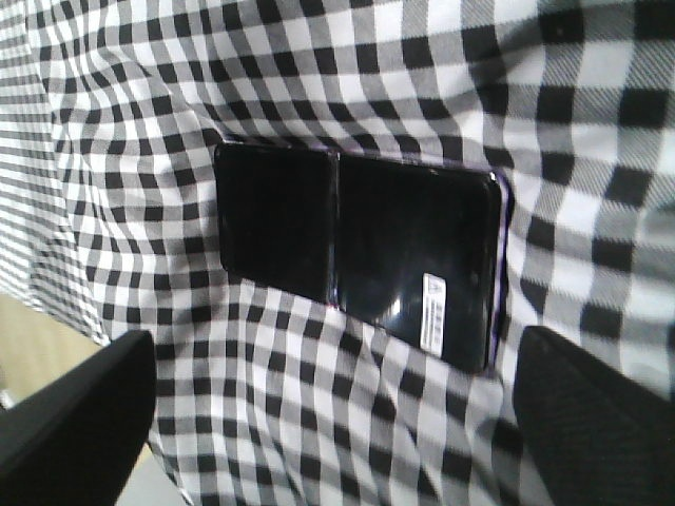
Compare the depth of the phone seen at (359, 254) and the point at (600, 162); which is closer to the camera? Answer in a sentence.
Answer: Looking at the phone seen at (359, 254) and the point at (600, 162), what sits nearer the lens is the point at (600, 162).
Given the point at (523, 44) and the point at (392, 222), return the one closer to the camera. Answer in a sentence.
Answer: Checking the point at (523, 44) against the point at (392, 222), the one with less depth is the point at (523, 44).
need distance the phone seen at (359, 254) to the point at (600, 162)
Answer in a sentence.
Answer: The estimated distance from the point at (600, 162) to the phone seen at (359, 254) is 113 mm.
Check: the point at (112, 479) nearer than 150 mm to camera?
Answer: yes
